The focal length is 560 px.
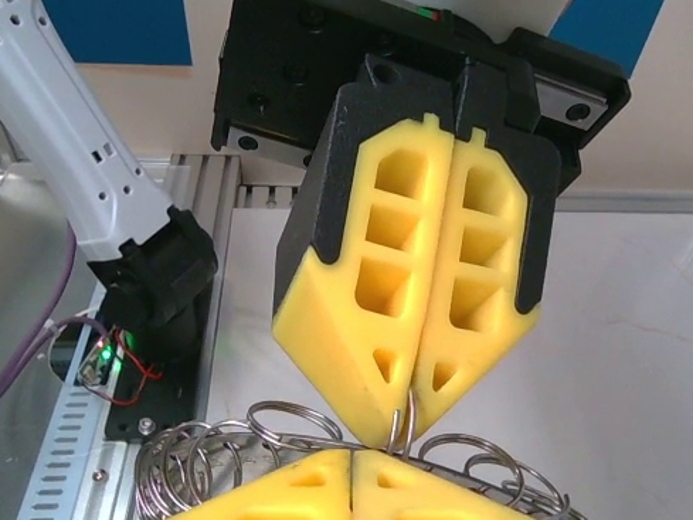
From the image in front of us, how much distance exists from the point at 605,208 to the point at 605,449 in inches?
15.07

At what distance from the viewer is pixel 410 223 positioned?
4.34 inches

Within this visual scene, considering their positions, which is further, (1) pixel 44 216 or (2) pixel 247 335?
(1) pixel 44 216

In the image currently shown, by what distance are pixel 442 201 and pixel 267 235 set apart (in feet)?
1.782

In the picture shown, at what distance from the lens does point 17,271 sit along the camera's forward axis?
0.576 metres

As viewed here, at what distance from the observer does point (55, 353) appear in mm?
509

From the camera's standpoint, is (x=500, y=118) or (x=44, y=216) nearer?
(x=500, y=118)

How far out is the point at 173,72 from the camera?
660 mm

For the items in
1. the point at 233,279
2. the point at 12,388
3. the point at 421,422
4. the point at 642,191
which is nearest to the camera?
the point at 421,422

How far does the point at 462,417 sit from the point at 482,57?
1.354ft

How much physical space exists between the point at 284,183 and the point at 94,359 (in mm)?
351

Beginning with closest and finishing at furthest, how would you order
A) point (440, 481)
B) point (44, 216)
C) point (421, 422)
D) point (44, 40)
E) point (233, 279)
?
1. point (440, 481)
2. point (421, 422)
3. point (44, 40)
4. point (233, 279)
5. point (44, 216)

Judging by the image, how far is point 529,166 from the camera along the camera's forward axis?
0.119m

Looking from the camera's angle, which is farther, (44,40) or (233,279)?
(233,279)

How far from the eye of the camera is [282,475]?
8.0cm

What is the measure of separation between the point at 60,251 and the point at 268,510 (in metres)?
0.610

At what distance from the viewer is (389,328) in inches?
4.09

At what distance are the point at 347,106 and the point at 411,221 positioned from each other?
0.085 feet

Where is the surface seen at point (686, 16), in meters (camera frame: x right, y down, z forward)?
(0.396, -0.283, 0.652)

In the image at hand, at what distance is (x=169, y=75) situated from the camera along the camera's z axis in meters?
0.662

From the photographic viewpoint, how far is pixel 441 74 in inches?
5.01

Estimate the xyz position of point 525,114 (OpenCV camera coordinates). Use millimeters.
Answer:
(39, -32, 123)

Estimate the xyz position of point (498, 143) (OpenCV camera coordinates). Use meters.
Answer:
(0.032, -0.024, 0.118)
